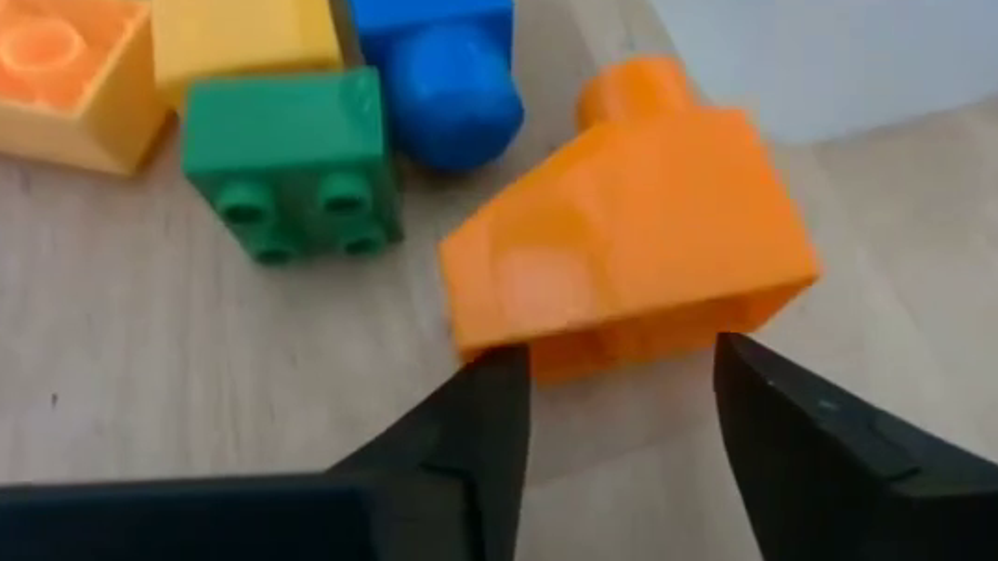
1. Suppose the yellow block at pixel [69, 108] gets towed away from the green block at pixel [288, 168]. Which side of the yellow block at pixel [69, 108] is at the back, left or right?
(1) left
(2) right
(2) right
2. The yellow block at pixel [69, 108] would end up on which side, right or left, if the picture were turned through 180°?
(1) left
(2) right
(2) right
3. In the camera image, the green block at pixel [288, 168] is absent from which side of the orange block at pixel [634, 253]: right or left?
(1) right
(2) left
(1) right
